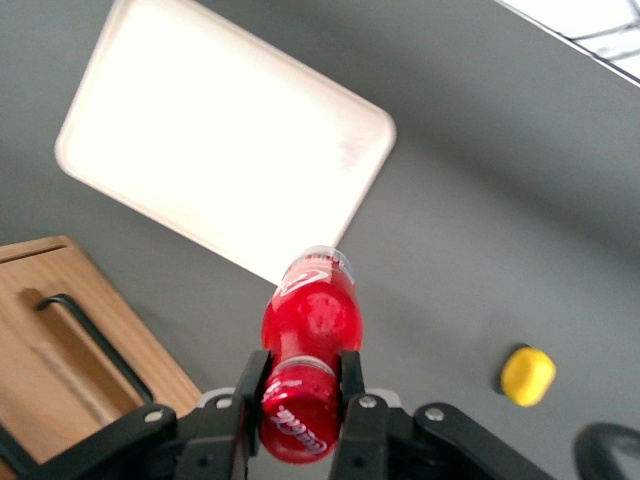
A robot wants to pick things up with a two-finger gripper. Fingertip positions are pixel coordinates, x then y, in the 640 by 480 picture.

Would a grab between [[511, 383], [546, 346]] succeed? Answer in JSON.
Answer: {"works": false, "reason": "finger_hits_object"}

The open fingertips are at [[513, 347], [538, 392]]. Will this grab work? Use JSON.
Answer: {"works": true}

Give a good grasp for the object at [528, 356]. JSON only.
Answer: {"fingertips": [[492, 378], [554, 372]]}

